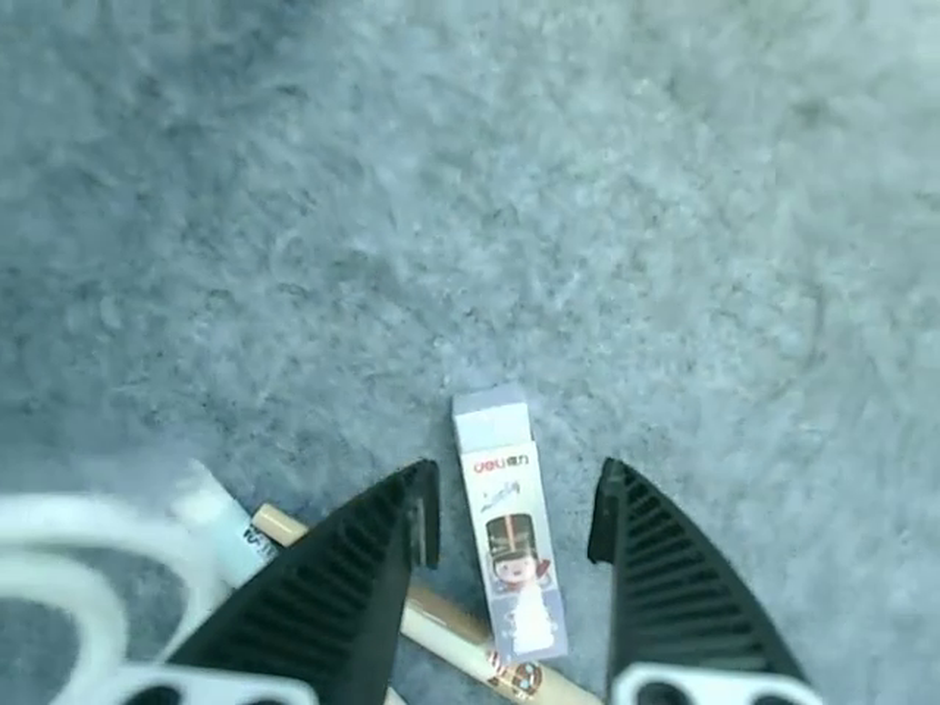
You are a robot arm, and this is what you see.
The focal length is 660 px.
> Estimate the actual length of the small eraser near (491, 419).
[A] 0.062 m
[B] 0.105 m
A
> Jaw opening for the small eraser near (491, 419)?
0.016 m
